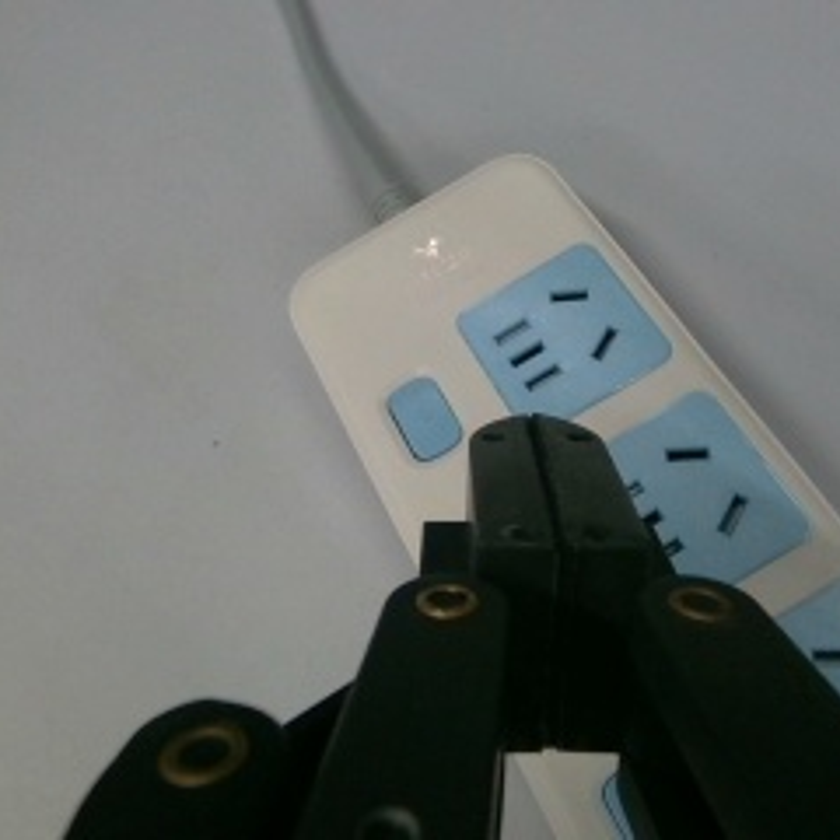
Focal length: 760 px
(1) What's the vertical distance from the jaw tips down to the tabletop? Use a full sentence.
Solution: To bring its tips level with the tabletop, the hand must descend 6.2 centimeters.
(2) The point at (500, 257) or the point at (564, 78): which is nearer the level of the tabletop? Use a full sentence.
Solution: Of the point at (500, 257) and the point at (564, 78), the point at (564, 78) is lower.
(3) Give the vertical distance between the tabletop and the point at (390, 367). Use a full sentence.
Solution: Measured up from the tabletop, the point at (390, 367) is at 2.8 centimeters.
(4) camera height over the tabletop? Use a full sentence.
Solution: The camera is 16.8 centimeters above the tabletop.
